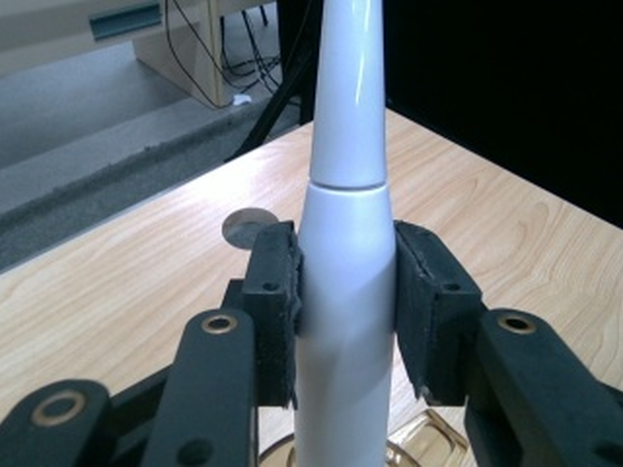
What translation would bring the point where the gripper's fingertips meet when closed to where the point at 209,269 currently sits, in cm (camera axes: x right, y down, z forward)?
(-8.5, 2.0, 21.0)

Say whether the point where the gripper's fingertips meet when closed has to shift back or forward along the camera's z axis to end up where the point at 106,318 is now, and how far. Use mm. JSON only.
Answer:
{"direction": "forward", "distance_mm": 174}

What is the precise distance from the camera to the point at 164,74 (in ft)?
5.65

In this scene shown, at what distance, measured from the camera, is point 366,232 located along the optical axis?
9.0 cm

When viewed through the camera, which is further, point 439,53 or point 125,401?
point 439,53

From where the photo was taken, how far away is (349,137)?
3.43 inches

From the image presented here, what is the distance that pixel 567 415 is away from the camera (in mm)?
53

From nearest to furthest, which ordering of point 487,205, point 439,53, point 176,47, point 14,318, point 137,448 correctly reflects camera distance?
point 137,448, point 14,318, point 487,205, point 439,53, point 176,47

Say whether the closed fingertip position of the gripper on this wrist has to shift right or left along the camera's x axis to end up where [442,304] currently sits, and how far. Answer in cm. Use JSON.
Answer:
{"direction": "right", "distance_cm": 1.7}

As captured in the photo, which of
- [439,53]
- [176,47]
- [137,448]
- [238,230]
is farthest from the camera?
[176,47]

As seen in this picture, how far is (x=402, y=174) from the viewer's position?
42.3cm

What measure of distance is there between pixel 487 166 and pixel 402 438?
13.47 inches

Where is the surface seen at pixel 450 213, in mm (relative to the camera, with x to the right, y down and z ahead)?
(127, -19, 388)

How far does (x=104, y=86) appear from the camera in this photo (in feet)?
5.41

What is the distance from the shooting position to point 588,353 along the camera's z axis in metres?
0.30

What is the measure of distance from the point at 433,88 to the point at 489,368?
108.3cm

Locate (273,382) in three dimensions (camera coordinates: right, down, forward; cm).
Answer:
(-0.7, 2.8, 7.8)

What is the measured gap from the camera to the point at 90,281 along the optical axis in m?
0.31

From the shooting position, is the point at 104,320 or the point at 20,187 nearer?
the point at 104,320

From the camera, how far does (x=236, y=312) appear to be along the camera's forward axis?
0.240ft

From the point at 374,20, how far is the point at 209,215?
29.8 cm

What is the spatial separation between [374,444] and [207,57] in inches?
60.68

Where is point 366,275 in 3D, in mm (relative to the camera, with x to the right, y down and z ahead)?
(12, 9, 92)

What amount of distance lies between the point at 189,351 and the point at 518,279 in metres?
0.33

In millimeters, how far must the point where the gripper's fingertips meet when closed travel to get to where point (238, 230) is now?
260

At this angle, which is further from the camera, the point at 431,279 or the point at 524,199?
the point at 524,199

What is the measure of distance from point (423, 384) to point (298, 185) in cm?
32.9
